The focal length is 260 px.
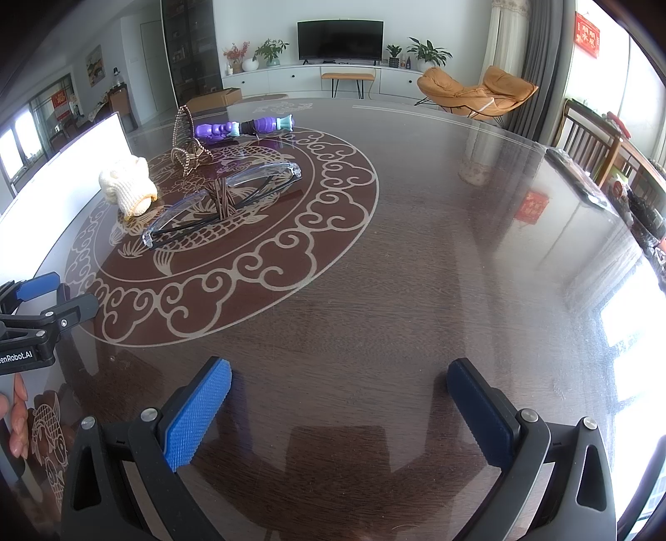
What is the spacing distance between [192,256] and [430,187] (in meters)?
0.190

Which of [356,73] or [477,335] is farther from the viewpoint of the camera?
[356,73]

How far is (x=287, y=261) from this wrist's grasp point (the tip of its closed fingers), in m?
0.060

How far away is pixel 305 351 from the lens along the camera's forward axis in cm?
11.3

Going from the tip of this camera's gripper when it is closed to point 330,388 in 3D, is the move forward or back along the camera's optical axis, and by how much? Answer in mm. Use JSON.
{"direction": "back", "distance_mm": 26}

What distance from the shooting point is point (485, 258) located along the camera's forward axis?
0.147m

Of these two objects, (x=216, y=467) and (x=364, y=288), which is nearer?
(x=216, y=467)

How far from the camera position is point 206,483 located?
0.074 m

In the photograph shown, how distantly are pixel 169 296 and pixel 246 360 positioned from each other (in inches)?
2.70

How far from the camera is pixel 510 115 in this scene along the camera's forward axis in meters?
1.555

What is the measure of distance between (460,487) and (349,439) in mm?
55

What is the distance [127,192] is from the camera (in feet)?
0.560

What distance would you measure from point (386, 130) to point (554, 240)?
0.758 feet

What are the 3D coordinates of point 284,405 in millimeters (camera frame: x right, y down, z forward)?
(-22, 51, 98)

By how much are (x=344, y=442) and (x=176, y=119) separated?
277 mm

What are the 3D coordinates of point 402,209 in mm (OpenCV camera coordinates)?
(47, -54, 175)

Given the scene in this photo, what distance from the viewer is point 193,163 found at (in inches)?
8.70

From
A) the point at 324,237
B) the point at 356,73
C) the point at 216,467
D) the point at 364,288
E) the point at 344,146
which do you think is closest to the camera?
the point at 216,467

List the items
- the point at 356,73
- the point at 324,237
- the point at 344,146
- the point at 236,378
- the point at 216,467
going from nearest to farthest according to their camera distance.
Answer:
1. the point at 216,467
2. the point at 236,378
3. the point at 324,237
4. the point at 344,146
5. the point at 356,73

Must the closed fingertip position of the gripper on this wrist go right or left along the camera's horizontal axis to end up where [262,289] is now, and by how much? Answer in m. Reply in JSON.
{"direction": "left", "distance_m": 0.041}

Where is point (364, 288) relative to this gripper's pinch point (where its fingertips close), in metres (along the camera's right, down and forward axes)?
(0.013, -0.034, 0.005)

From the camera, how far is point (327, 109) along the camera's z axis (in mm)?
342

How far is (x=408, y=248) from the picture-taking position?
0.497 feet

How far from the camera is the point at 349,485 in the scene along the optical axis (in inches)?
3.07

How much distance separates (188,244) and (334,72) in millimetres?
2709

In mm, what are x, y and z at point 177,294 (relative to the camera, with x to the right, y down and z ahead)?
(-95, 6, 133)

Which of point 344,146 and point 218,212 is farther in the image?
point 344,146
